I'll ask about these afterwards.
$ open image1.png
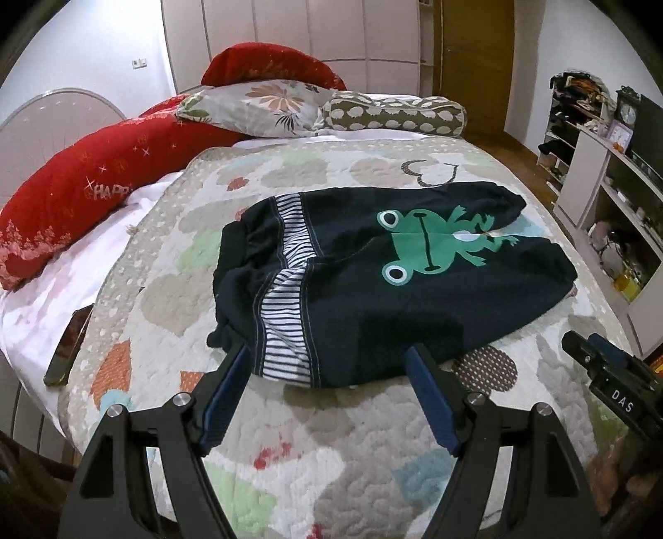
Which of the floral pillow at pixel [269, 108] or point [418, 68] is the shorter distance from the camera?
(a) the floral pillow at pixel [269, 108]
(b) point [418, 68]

(a) the floral pillow at pixel [269, 108]

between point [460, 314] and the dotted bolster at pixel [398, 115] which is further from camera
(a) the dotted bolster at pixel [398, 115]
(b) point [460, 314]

(a) the dotted bolster at pixel [398, 115]

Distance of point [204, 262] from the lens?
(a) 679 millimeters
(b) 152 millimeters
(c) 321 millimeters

(c) 321 millimeters

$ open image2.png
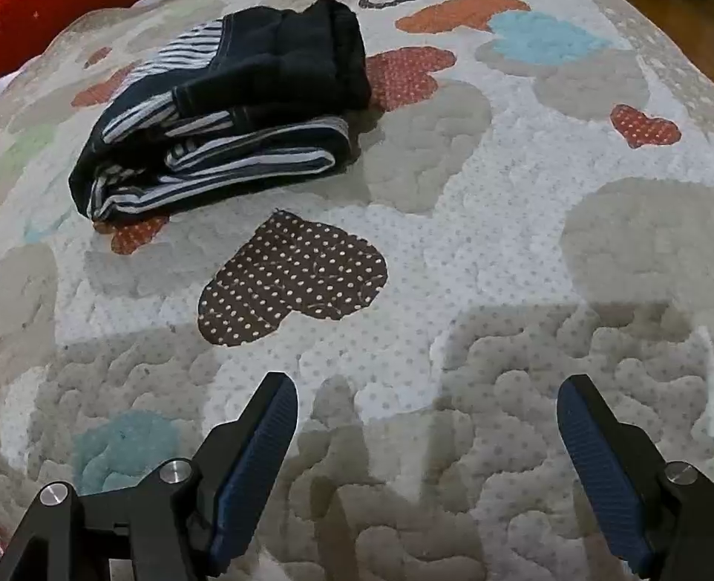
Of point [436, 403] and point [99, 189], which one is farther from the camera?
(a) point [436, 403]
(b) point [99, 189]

(b) point [99, 189]

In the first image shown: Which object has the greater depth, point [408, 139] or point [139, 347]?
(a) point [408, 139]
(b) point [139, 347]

(a) point [408, 139]

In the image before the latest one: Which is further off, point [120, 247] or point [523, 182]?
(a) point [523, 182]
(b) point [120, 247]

(a) point [523, 182]

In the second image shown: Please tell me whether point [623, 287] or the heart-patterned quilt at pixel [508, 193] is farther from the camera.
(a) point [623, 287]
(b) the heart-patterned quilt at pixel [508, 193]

(b) the heart-patterned quilt at pixel [508, 193]

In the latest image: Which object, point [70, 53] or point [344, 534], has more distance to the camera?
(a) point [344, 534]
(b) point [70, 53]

(b) point [70, 53]

